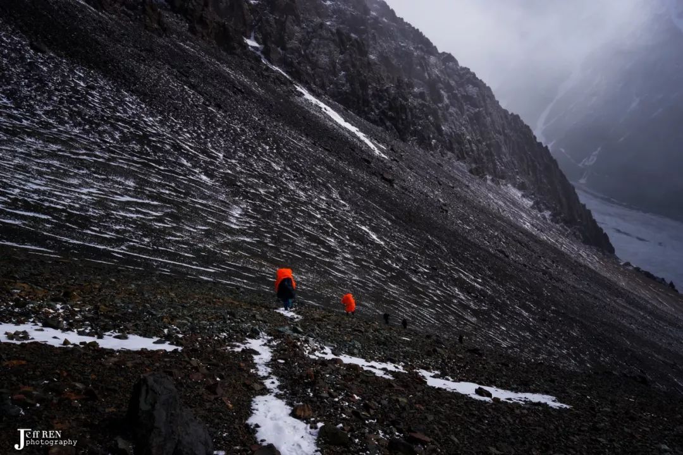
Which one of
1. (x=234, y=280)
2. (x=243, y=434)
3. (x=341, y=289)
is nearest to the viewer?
(x=243, y=434)

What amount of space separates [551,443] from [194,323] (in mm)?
8324

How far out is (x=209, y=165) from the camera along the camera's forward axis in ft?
93.5

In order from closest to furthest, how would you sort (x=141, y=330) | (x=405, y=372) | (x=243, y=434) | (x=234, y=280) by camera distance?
(x=243, y=434), (x=141, y=330), (x=405, y=372), (x=234, y=280)

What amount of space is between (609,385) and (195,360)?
68.0 feet

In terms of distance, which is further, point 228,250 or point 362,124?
point 362,124

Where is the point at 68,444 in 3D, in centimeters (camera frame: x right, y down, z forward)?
(-301, 240, 448)

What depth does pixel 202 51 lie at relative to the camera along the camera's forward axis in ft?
168

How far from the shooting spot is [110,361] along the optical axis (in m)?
6.47

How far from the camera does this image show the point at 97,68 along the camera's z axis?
32.5 m

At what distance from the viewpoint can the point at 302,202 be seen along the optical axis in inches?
1207

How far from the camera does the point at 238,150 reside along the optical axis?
33.6 metres

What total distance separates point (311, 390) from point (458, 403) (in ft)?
13.1

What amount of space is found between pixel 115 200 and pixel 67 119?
9.49 metres

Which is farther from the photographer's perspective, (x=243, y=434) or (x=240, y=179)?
(x=240, y=179)

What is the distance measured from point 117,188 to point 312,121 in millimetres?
34206

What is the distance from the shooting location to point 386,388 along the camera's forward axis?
8.69 metres

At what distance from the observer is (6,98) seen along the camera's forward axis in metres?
23.5

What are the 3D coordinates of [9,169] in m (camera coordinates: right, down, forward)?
(-14.68, -2.56, 17.95)

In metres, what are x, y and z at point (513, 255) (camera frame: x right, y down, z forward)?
(19.76, 3.24, 46.69)

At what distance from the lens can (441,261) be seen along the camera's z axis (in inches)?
1315

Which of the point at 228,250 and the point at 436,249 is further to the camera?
the point at 436,249

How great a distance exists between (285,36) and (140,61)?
152 ft
